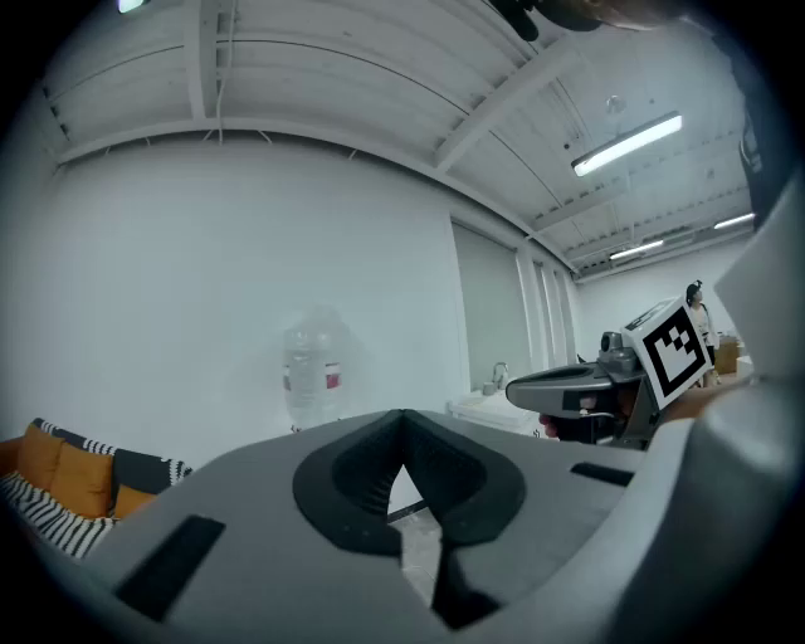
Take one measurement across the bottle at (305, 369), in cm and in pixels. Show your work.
Real size ≈ 22.5 cm
Opposite edges: (284, 369), (340, 369)
Apparent size = 340 - 284 = 56 px
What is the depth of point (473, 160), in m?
1.531
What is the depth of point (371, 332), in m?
1.109
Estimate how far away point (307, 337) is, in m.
0.711
